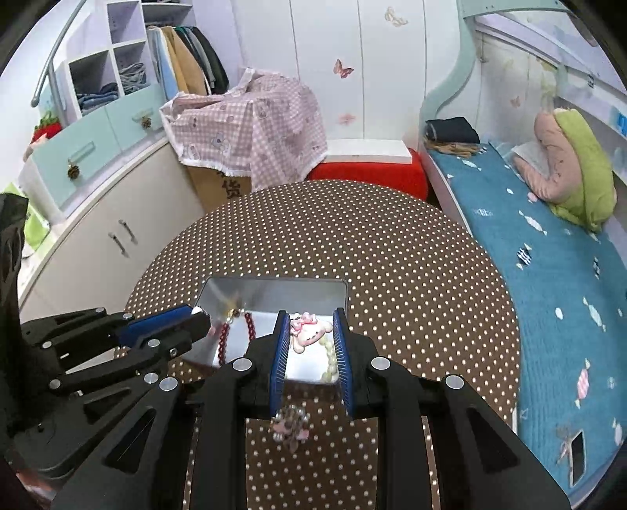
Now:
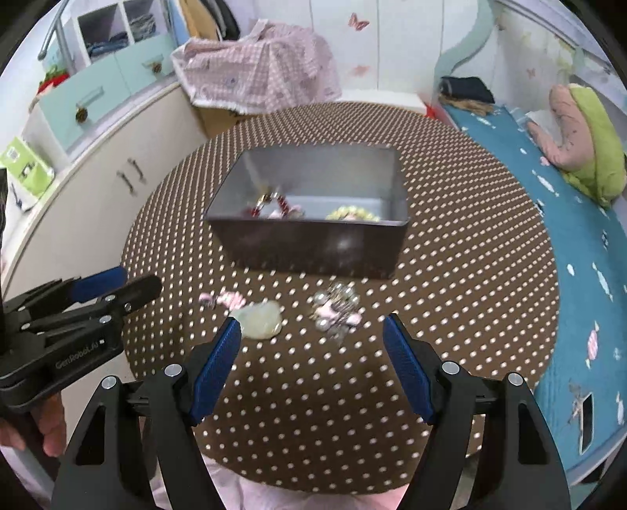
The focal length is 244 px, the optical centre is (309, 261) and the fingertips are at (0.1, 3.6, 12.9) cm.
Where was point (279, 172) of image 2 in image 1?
[245, 290]
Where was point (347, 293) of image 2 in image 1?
[299, 412]
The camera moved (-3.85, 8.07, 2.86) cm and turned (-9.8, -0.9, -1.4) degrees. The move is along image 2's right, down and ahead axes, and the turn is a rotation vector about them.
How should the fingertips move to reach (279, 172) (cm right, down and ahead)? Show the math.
Match in image 1: (245, 290)
Lens distortion: too large to triangulate
Estimated depth ≈ 23.2 cm
Right of the camera ≈ -2.9 cm
Down from the camera ≈ -8.9 cm
From the fingertips = (right, down, depth) − fingertips = (-2.9, -8.9, 23.2) − (0.1, 3.6, 12.9) = (-3.0, -12.5, 10.3) cm
Is that point where the fingertips would close? no
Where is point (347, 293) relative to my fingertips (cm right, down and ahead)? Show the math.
Match in image 1: (299, 412)
Lens distortion: too large to triangulate
Estimated depth ≈ 18.5 cm
Right of the camera = (x − centre x) × depth / focal length = (347 − 309) × 18.5 / 244 = 2.9 cm
Down from the camera = (y − centre y) × depth / focal length = (293 − 261) × 18.5 / 244 = 2.4 cm
From the fingertips = (right, down, depth) − fingertips = (2.9, 2.4, 18.5) − (0.1, 3.6, 12.9) = (2.8, -1.2, 5.6) cm
Is that point where the fingertips would close? no
